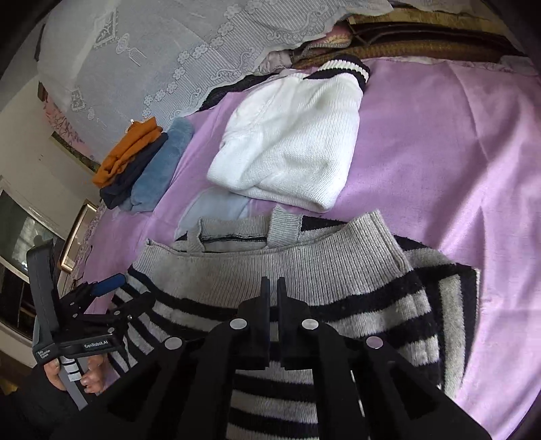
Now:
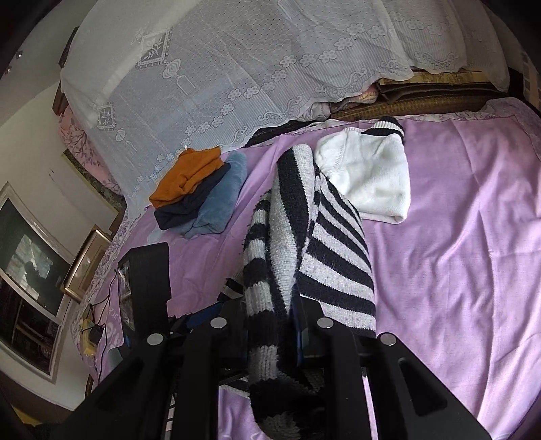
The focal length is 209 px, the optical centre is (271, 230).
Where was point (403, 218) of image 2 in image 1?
[327, 206]
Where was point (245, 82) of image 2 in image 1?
[192, 42]
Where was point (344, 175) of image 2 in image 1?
[254, 137]
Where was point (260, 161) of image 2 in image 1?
[202, 126]
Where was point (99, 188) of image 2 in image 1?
[88, 162]
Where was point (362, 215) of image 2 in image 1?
[269, 195]
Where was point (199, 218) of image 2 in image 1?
[132, 197]
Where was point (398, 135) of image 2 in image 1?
[352, 76]
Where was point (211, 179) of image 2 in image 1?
[144, 154]
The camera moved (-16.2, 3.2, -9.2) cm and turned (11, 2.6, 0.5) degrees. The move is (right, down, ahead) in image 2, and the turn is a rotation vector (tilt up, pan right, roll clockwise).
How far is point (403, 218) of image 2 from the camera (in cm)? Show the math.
Match in image 1: (327, 206)
Lens distortion: too large to triangulate
Depth by eye ≈ 27.2 cm
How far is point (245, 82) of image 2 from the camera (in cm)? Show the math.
Match in image 1: (192, 42)
Lens distortion: too large to triangulate
Depth by eye ≈ 55.0 cm
